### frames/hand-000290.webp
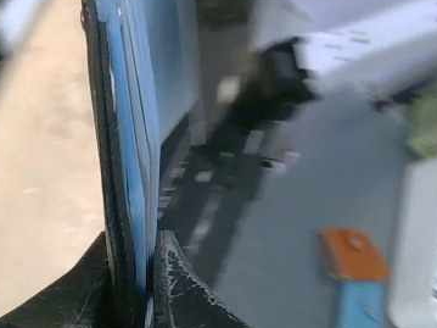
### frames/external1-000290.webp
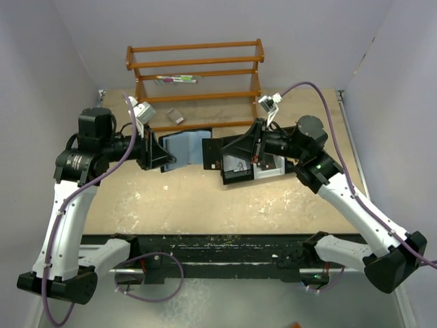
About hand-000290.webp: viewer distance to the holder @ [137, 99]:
4in
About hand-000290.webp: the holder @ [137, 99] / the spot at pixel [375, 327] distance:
27in
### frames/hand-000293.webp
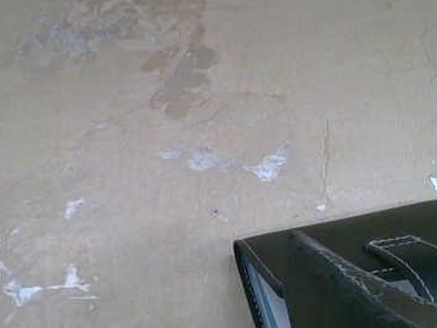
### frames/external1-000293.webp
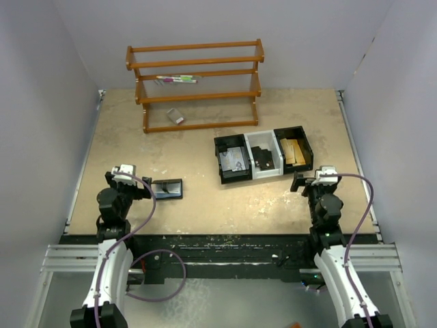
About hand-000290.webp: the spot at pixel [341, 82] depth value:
23in
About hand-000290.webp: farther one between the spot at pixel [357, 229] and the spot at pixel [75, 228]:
The spot at pixel [357, 229]
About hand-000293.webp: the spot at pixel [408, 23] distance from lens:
13in
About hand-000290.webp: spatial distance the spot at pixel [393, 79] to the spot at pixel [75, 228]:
27in
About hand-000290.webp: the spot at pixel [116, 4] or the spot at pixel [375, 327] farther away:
The spot at pixel [375, 327]
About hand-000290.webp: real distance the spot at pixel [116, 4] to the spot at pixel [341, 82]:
20in
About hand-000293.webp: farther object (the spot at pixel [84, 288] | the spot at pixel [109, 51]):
The spot at pixel [109, 51]
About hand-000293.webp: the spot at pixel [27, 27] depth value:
12in
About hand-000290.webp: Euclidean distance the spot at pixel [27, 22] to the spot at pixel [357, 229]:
22in
